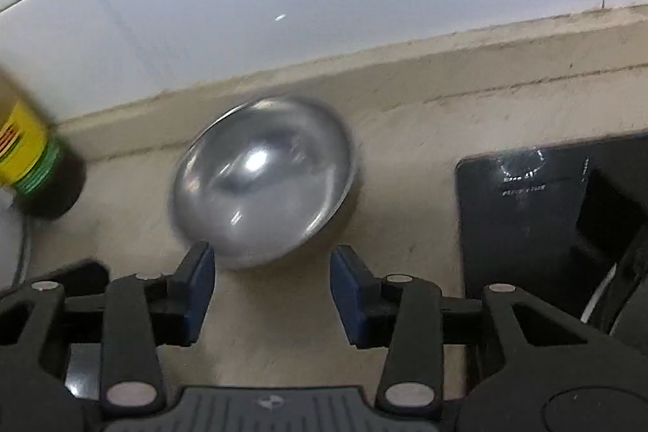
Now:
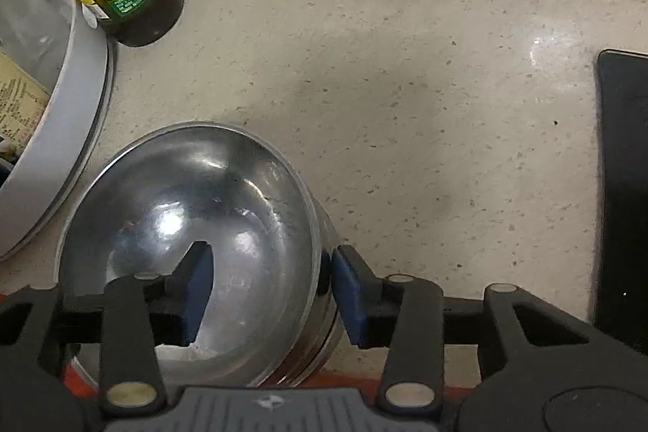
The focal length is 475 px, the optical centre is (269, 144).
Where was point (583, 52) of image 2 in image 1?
[446, 165]
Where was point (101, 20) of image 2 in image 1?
[14, 198]
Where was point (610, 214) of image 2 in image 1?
hidden
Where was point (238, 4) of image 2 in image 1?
[129, 175]
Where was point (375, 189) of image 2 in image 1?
[240, 337]
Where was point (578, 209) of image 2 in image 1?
hidden
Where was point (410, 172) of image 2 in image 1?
[271, 318]
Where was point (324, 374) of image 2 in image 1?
out of view
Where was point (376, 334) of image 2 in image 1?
on the gripper
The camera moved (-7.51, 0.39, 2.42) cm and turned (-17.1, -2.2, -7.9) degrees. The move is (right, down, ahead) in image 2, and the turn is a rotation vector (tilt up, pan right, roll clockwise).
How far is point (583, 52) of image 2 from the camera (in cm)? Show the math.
In image 1: (446, 165)
Lens distortion: too large to triangulate
Estimated depth ≈ 24.9 cm
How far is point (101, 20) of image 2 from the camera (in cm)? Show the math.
In image 1: (14, 198)
Lens distortion: too large to triangulate
Estimated depth ≈ 34.7 cm
